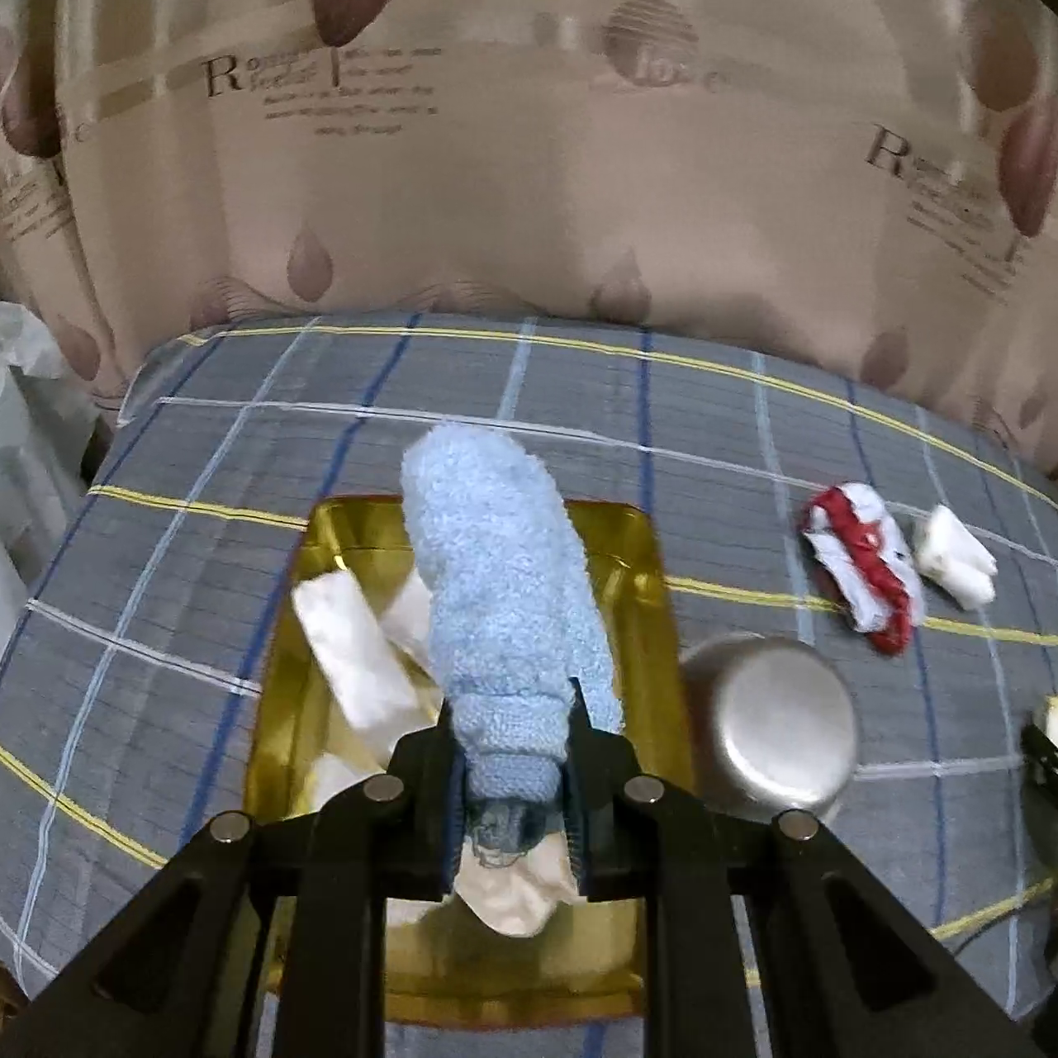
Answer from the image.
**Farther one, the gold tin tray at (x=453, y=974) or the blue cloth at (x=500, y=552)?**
That's the gold tin tray.

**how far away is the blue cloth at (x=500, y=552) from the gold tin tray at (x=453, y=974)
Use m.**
About 0.188 metres apart.

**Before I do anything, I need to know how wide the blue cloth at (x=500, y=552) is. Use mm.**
Close to 40 millimetres.

